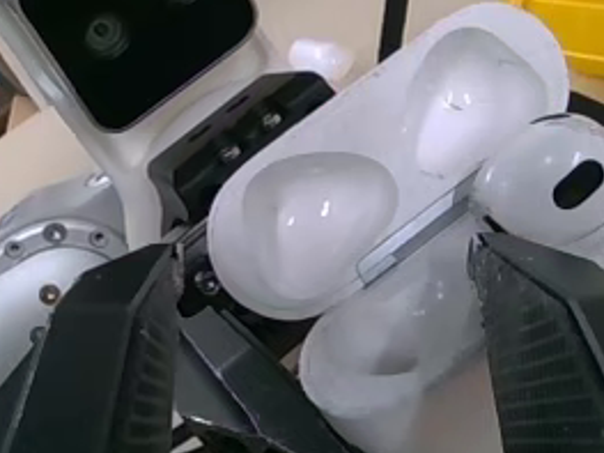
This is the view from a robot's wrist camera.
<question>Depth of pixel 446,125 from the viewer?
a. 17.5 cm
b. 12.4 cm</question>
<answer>b</answer>
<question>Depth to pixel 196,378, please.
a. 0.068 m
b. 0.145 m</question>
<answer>b</answer>
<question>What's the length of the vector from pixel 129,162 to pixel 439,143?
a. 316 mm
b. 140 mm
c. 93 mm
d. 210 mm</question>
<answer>c</answer>
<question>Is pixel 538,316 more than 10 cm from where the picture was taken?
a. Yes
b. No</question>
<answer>b</answer>
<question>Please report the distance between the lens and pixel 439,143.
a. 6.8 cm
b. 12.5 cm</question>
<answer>b</answer>
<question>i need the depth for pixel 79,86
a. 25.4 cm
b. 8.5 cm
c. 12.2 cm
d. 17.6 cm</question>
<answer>d</answer>
